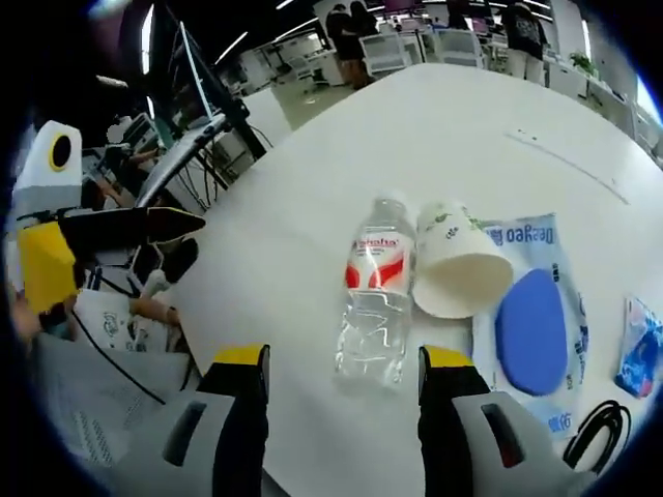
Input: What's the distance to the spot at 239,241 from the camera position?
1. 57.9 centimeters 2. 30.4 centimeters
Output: 2
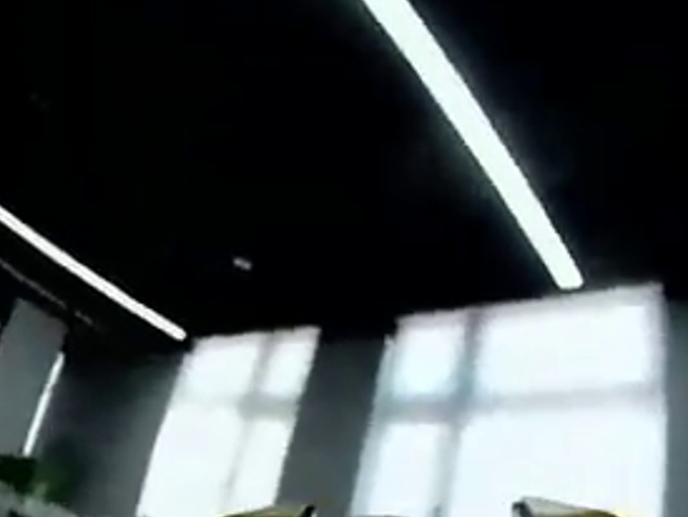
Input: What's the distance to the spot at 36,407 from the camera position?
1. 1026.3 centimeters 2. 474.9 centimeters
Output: 2
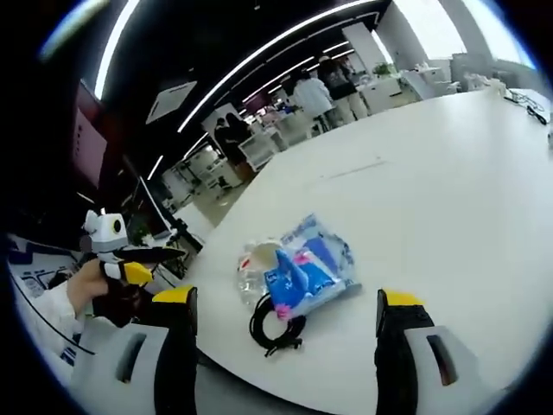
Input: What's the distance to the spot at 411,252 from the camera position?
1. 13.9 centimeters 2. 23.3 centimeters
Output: 2
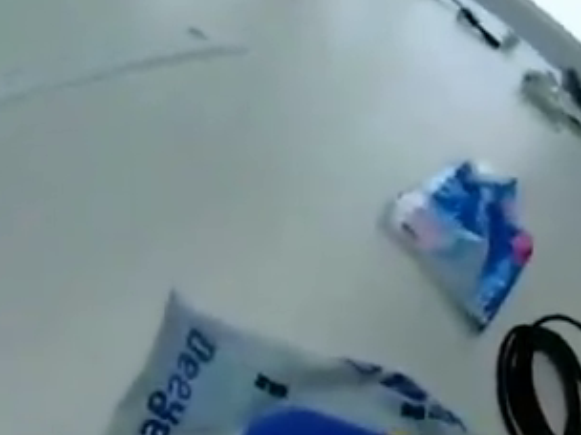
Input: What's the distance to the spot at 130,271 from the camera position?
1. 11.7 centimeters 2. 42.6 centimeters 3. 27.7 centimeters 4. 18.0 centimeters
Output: 4
